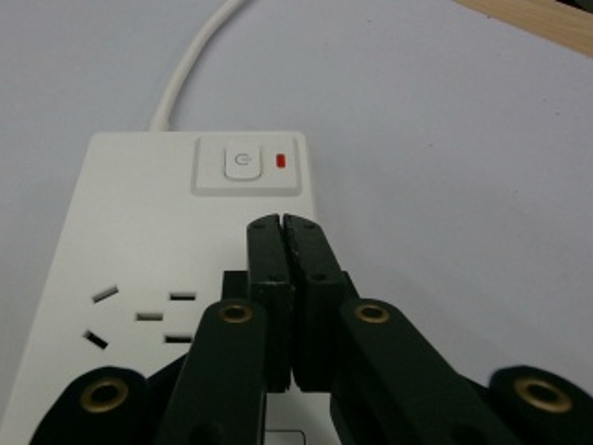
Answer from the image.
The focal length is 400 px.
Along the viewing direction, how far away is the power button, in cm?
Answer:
Approximately 14.7 cm
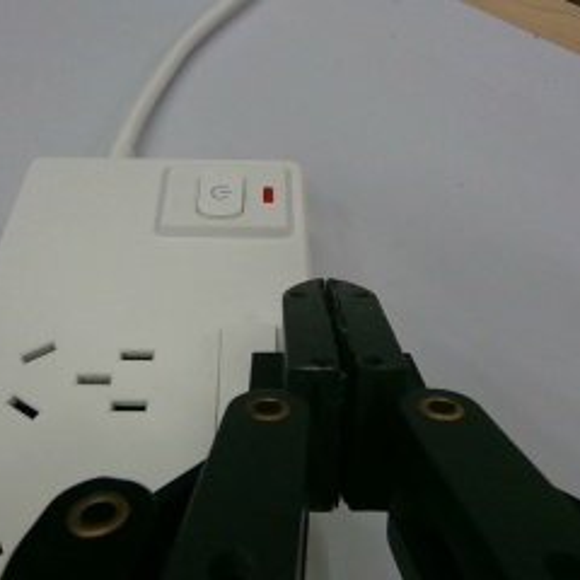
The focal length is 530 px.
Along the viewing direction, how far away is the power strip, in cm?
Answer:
Approximately 14.0 cm
